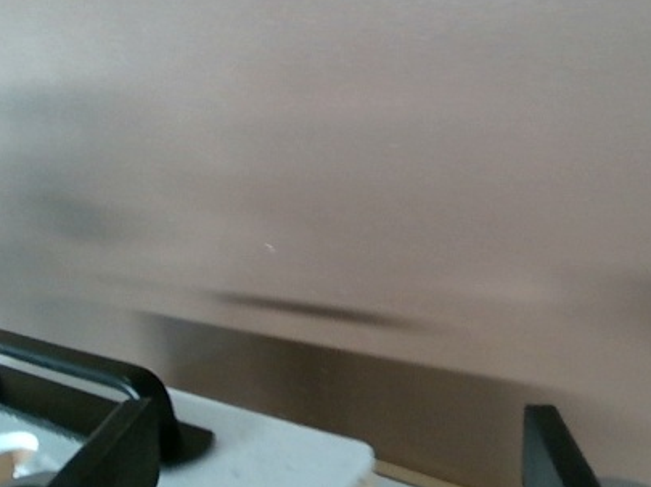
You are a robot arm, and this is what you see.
Check the photo: how much farther is the spot at 360,249 than the spot at 622,325? I need it in cm. Reply in plain English.
Around 8.2 centimeters deeper.
Is the panel at pixel 254,463 nearer the camera than the spot at 180,214, or is it the reverse? Reply in plain English.
The panel at pixel 254,463.
depth of the spot at 29,79
I need it in cm. Reply in plain English.
Somewhere near 53.0 centimeters.
